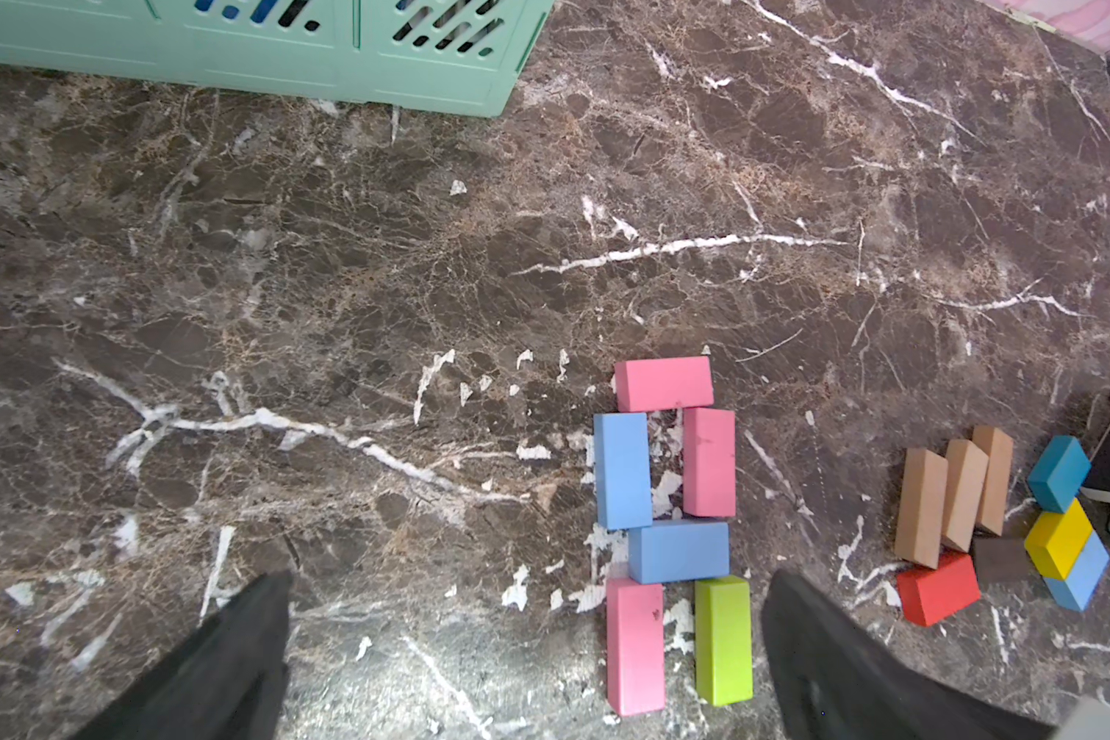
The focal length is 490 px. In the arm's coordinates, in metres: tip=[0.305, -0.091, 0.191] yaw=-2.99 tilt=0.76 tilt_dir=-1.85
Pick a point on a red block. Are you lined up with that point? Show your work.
Red block: at (935, 592)
Where the gripper would land, going straight down: (406, 494)
Gap right in the picture: about 0.363 m
Gap up in the picture: about -0.076 m
Picture right, in the arm's axes = (cos(yaw), sin(yaw)) = (cos(-2.99), sin(-2.99)) = (-0.989, -0.151)
Picture up, in the arm's axes = (-sin(yaw), cos(yaw)) = (0.151, -0.989)
Move = gap right * picture right + gap up * picture up = 0.363 * (-0.989, -0.151) + (-0.076) * (0.151, -0.989) = (-0.370, 0.020) m
Target = tip + move = (0.305, -0.091) + (-0.370, 0.020) = (-0.065, -0.071) m
Distance to move = sqrt((-0.370)^2 + 0.020^2) = 0.371 m
Lined up (within 0.02 m)? 0.371 >= 0.02, so no
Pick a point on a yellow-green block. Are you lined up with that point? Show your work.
Yellow-green block: at (724, 595)
Where the gripper would land, going straight down: (406, 494)
Gap right in the picture: about 0.183 m
Gap up in the picture: about -0.059 m
Picture right, in the arm's axes = (cos(yaw), sin(yaw)) = (cos(-2.99), sin(-2.99)) = (-0.989, -0.151)
Picture up, in the arm's axes = (-sin(yaw), cos(yaw)) = (0.151, -0.989)
Move = gap right * picture right + gap up * picture up = 0.183 * (-0.989, -0.151) + (-0.059) * (0.151, -0.989) = (-0.190, 0.031) m
Target = tip + move = (0.305, -0.091) + (-0.190, 0.031) = (0.115, -0.060) m
Distance to move = sqrt((-0.190)^2 + 0.031^2) = 0.193 m
Lined up (within 0.02 m)? 0.193 >= 0.02, so no
